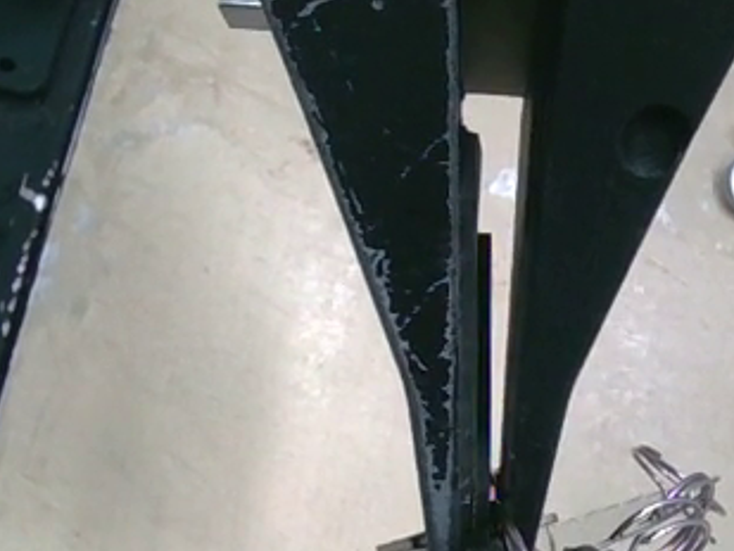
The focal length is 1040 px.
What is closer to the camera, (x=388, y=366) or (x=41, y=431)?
(x=41, y=431)

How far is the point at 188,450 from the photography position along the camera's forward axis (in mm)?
415

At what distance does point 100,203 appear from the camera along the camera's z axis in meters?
0.440

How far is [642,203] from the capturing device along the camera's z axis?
115 mm

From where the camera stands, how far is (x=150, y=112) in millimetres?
455

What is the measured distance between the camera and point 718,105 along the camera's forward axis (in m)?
0.500

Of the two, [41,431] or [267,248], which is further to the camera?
[267,248]

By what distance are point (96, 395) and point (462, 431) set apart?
0.302 m

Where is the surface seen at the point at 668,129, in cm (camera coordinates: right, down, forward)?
(3.3, -1.6, 11.0)

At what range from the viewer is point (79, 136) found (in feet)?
1.467

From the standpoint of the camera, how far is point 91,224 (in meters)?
0.436

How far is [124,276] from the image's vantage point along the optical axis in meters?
0.432

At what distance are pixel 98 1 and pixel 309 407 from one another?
0.631 ft

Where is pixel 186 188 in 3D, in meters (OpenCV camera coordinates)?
(-0.072, -0.035, 0.447)

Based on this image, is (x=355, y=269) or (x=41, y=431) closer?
(x=41, y=431)

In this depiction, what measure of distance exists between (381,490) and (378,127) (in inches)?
12.81

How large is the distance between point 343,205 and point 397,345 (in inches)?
0.80

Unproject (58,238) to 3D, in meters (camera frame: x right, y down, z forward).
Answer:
(-0.118, -0.013, 0.433)

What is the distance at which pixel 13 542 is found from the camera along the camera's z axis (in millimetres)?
396

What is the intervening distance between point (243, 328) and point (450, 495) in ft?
0.972

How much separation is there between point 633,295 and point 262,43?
0.198 m
